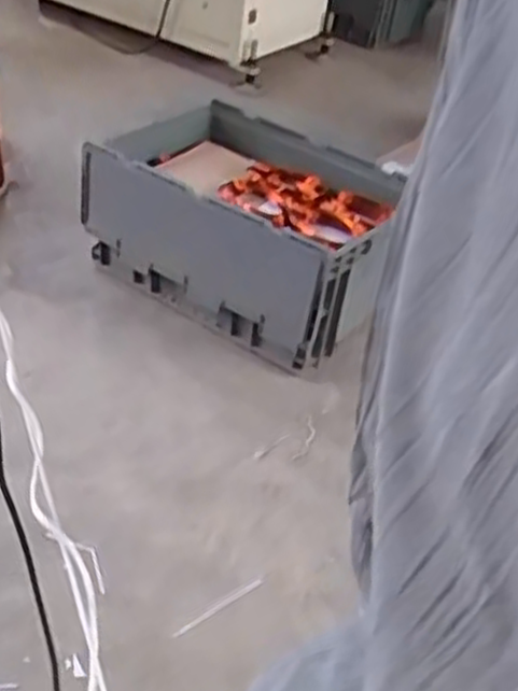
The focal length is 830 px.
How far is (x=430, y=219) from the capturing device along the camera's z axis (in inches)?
9.89

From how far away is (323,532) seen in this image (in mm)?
1342

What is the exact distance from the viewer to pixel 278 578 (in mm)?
1265

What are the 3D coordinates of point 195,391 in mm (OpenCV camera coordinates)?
(-129, 94, 1670)

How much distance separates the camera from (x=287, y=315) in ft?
5.380

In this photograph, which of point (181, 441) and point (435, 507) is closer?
point (435, 507)

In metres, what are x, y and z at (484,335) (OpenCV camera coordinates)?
(0.059, -0.002, 0.220)

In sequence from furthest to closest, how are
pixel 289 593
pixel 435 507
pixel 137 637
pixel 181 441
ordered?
pixel 181 441 → pixel 289 593 → pixel 137 637 → pixel 435 507

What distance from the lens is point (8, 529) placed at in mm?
1267

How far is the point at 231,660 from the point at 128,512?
1.028ft

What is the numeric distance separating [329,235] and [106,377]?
55.5 cm

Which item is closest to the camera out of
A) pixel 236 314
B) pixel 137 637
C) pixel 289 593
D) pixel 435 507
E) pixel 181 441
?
pixel 435 507

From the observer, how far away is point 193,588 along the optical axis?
3.941 ft

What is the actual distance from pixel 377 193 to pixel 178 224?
461 millimetres

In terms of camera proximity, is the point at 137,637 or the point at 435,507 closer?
the point at 435,507

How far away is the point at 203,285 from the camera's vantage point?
1.778 meters

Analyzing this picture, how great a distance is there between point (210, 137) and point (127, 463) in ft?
3.194

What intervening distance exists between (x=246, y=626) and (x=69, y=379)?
2.077ft

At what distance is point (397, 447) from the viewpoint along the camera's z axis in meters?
0.251

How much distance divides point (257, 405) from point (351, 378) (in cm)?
20.7

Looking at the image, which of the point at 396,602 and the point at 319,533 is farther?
the point at 319,533

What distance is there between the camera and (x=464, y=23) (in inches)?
10.19

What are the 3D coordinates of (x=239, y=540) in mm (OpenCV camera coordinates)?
(-31, 309, 1289)
